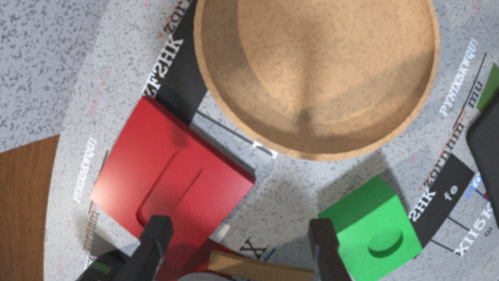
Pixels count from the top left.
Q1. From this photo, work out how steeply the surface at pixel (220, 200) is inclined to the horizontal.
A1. approx. 0 deg

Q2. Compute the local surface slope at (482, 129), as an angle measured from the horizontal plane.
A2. approx. 1 deg

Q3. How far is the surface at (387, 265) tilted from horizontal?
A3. approx. 0 deg

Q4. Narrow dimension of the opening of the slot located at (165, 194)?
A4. approx. 23 mm

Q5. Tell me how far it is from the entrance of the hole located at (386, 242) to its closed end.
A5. approx. 5 mm

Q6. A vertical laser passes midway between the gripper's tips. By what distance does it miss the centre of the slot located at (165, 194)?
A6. approx. 60 mm

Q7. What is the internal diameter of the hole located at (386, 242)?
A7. approx. 26 mm

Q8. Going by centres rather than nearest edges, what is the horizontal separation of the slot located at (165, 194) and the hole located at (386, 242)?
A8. approx. 154 mm

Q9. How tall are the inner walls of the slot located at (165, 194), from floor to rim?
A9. approx. 4 mm

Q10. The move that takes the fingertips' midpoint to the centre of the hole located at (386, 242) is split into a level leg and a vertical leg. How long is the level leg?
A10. approx. 98 mm

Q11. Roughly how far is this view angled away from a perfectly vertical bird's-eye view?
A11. approx. 14 deg

